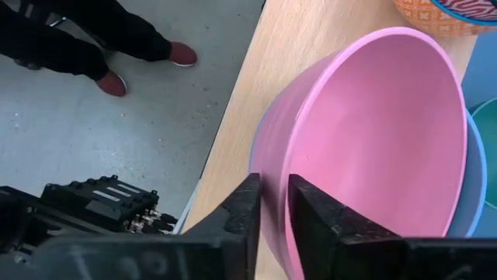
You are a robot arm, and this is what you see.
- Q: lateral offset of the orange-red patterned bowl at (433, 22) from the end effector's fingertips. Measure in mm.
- Right 131 mm
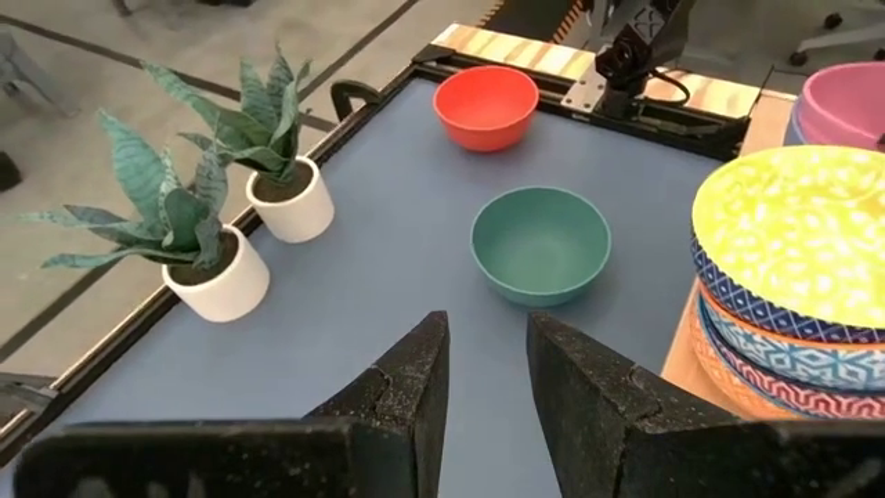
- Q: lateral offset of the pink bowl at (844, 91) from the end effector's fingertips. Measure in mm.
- Right 304 mm
